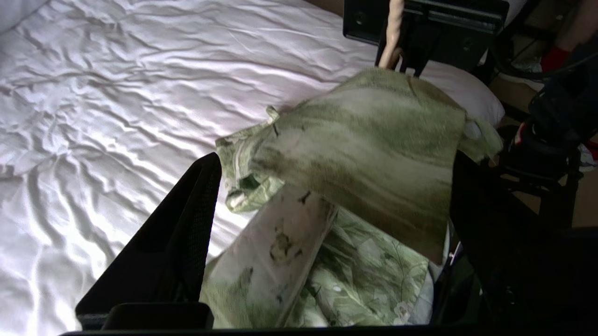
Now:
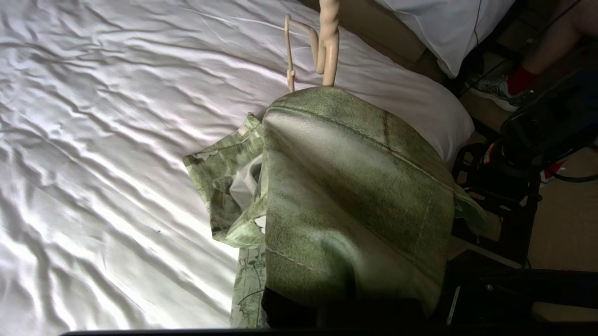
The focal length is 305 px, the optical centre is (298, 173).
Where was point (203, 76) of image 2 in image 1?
[234, 84]
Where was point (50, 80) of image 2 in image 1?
[105, 101]
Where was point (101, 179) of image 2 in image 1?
[152, 183]
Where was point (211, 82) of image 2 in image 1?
[241, 89]
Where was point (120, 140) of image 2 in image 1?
[165, 148]
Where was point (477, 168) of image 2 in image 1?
[509, 149]
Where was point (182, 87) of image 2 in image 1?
[216, 97]
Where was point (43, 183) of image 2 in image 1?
[105, 190]
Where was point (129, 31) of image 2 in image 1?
[166, 51]
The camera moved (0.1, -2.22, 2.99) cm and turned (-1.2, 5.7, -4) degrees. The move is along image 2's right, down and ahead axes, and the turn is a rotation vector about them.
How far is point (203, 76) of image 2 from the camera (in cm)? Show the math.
In image 1: (234, 84)
Lens distortion: small
Without the rotation = (234, 84) rotated by (1.2, -5.7, 4) degrees = (208, 69)
Parallax in y = 69 - 76 = -7 px, too small to triangulate
Depth ≈ 57.8 cm
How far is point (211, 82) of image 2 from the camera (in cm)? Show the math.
In image 1: (241, 89)
Lens distortion: small
Without the rotation = (241, 89) rotated by (1.2, -5.7, 4) degrees = (215, 75)
Parallax in y = 75 - 82 = -7 px, too small to triangulate
Depth ≈ 57.5 cm
